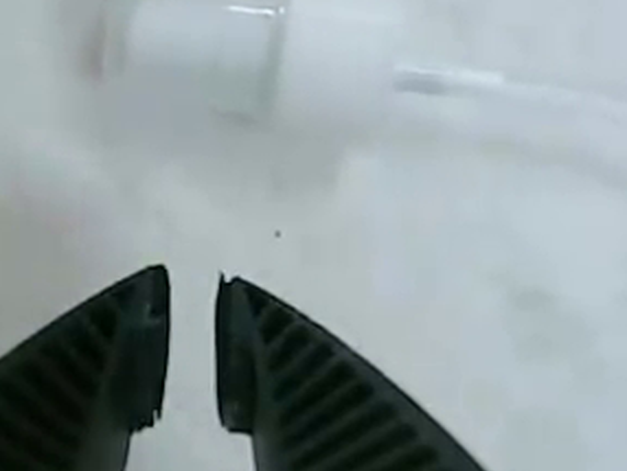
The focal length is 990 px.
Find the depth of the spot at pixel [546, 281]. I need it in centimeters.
17.2 cm.

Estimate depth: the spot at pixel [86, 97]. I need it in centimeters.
16.4 cm.

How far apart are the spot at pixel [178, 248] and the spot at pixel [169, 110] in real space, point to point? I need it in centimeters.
2.3 cm.

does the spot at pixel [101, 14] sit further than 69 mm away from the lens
Yep.

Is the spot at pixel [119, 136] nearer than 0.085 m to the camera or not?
Nope.

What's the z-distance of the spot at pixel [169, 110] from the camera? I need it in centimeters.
16.5 cm.

